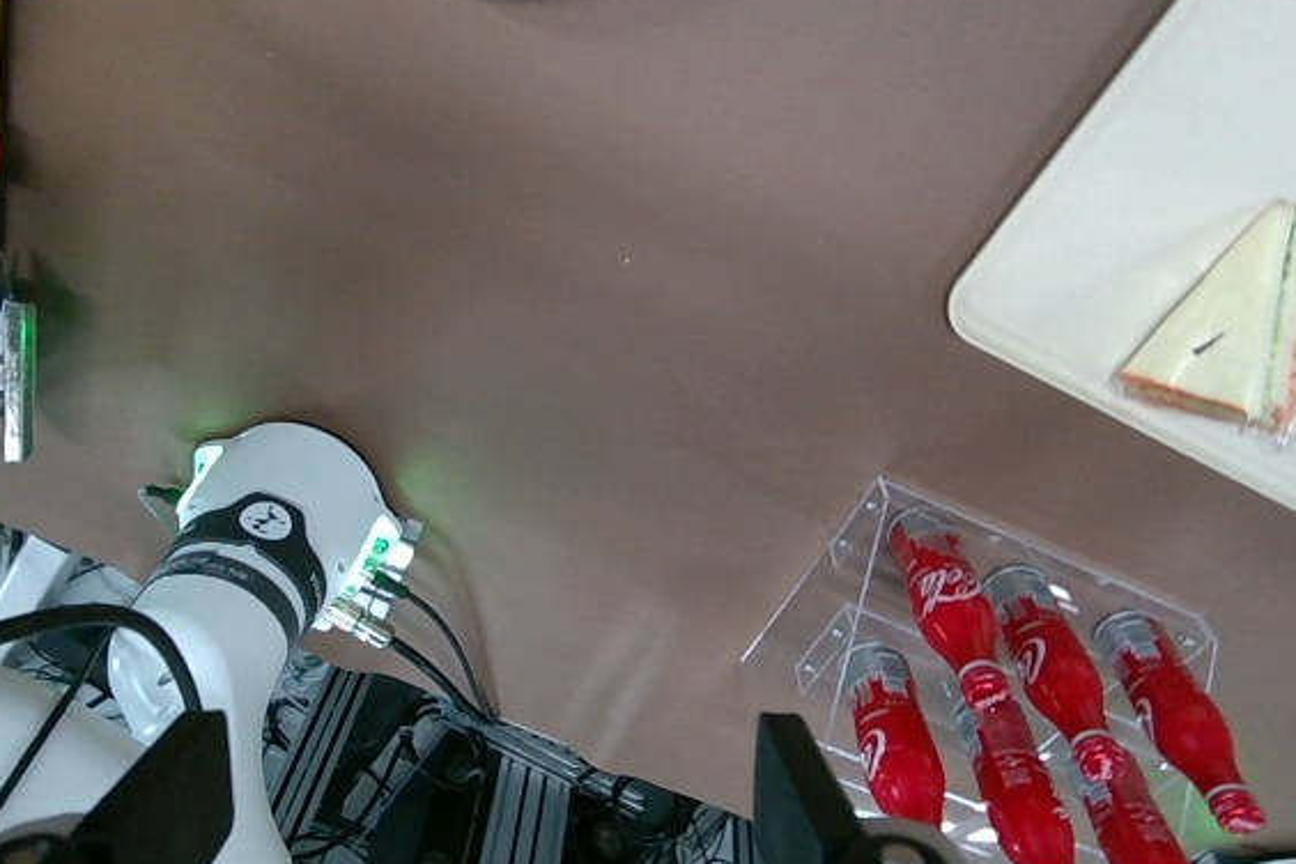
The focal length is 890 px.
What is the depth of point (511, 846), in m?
1.67
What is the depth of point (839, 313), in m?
0.63
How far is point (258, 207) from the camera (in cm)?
64.8
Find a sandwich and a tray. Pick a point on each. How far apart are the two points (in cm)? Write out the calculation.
Sandwich: pixel (1216, 325), depth ~ 58.4 cm
Tray: pixel (1113, 221), depth ~ 57.3 cm
Offset in the image plane ~ 10.0 cm
Depth offset = 58.4 - 57.3 = 1.1 cm
Distance = sqrt(offset in the image plane**2 + depth offset**2) = sqrt(10.0**2 + 1.1**2) = 10.1 cm
